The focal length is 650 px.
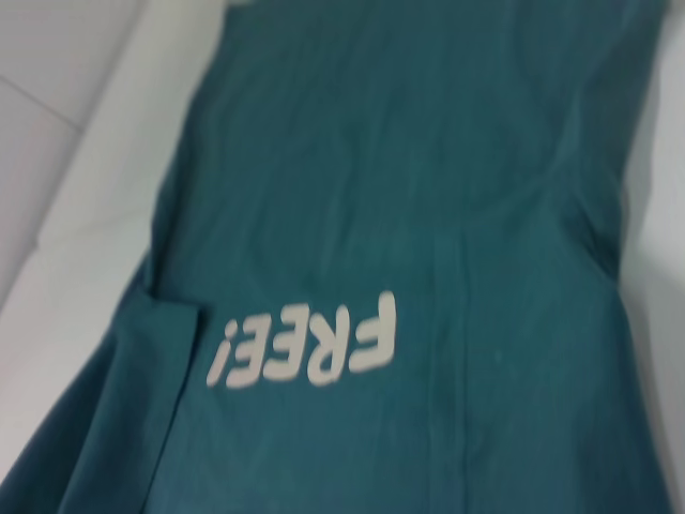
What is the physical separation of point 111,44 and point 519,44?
2.714ft

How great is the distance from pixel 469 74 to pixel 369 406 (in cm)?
23.9

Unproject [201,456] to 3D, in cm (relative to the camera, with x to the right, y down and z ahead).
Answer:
(-10.3, 13.9, 45.8)

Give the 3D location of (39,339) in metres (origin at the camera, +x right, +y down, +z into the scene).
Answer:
(-0.355, 0.093, 0.749)

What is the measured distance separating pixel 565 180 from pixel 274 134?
1.052 ft

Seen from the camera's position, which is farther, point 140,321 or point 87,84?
point 87,84

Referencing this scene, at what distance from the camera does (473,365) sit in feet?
1.113

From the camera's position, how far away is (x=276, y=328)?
0.466 m

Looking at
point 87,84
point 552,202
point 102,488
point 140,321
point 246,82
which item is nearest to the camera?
point 552,202

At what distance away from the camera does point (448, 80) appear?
1.530 ft

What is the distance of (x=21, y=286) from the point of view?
0.871m

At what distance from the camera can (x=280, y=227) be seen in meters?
0.522

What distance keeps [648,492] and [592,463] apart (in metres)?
0.024

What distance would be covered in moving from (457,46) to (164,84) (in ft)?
1.698

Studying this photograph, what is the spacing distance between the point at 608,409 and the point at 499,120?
204 millimetres

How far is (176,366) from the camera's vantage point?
20.82 inches

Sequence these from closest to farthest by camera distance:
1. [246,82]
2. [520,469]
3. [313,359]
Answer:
[520,469] → [313,359] → [246,82]

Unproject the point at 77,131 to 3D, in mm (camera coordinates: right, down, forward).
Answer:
(-416, -196, 1004)

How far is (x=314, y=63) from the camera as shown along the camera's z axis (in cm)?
61.5

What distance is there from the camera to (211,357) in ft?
1.653

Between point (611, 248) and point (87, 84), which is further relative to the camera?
point (87, 84)

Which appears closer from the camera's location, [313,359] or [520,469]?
[520,469]

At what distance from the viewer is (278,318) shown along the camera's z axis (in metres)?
0.470
